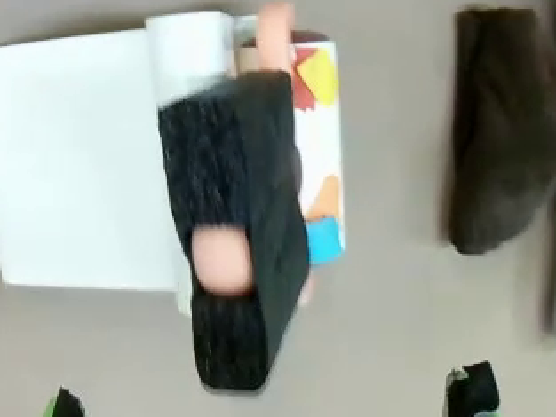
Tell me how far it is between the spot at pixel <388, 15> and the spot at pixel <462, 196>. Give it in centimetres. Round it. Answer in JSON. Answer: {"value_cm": 13}
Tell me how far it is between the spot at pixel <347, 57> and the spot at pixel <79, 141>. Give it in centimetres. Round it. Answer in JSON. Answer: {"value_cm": 18}
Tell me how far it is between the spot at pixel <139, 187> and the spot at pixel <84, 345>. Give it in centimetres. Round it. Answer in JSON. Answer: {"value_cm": 10}
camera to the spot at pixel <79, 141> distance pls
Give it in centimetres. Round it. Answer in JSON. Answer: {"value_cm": 24}
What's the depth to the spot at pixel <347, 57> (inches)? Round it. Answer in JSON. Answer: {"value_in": 14}
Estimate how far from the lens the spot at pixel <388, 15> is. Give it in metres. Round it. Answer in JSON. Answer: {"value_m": 0.37}
